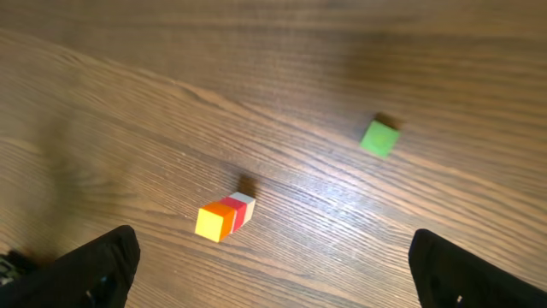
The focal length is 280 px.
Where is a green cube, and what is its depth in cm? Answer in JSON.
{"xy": [380, 137], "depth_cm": 25.9}
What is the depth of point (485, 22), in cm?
24.8
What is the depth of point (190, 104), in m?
0.350
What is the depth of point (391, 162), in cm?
28.2
